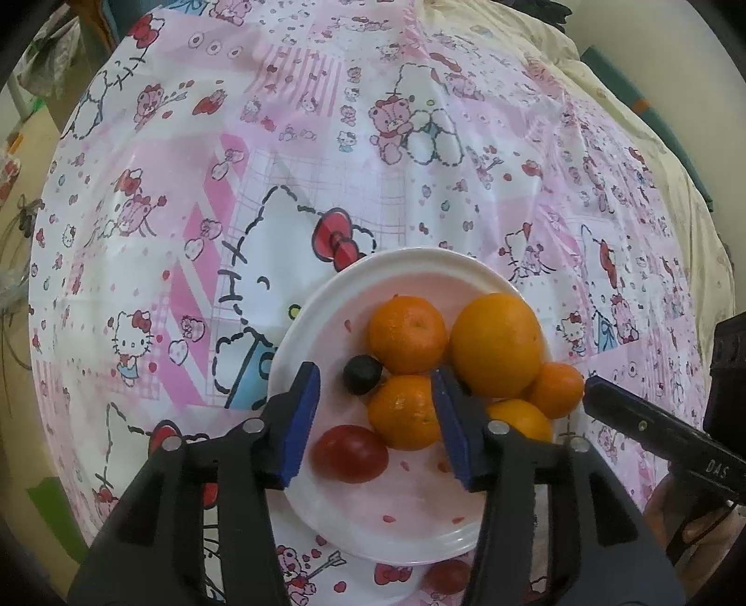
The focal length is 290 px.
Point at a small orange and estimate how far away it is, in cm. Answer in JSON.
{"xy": [408, 335], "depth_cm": 14.8}
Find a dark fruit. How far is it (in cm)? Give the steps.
Pixel: (361, 375)
Edges: (349, 392), (372, 357)
Span in the image = sqrt((372 - 349)^2 + (392 - 357)^2) = 42 px
Physical span: about 2.3 cm
Distance from the camera = focal length * physical span / span in the image = 290 * 2.3 / 42 = 15.9 cm
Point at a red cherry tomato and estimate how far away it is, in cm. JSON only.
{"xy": [353, 455], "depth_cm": 12.4}
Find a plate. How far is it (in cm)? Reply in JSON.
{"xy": [415, 514], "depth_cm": 14.1}
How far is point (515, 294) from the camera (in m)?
0.18
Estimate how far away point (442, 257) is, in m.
0.18
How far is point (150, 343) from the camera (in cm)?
11.2
